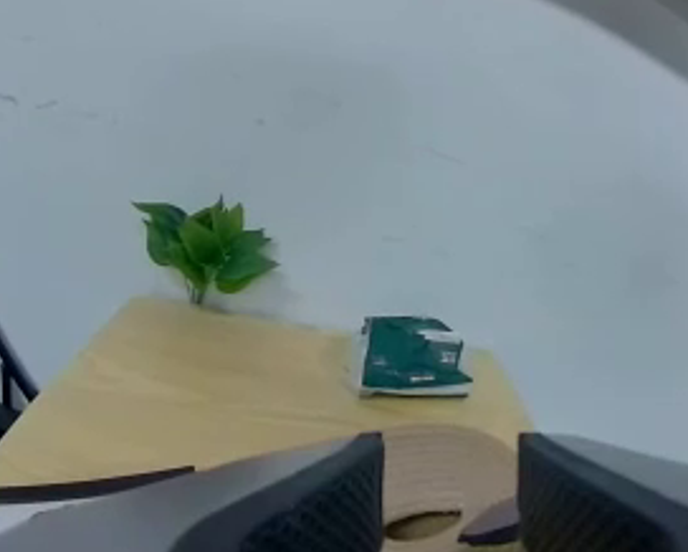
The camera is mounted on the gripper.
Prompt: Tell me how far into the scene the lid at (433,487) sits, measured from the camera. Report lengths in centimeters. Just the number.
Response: 29

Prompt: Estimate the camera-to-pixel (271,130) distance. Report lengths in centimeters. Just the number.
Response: 53

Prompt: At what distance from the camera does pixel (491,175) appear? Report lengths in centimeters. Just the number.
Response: 53

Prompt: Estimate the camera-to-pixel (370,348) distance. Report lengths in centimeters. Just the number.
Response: 49

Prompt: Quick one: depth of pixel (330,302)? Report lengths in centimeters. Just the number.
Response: 63

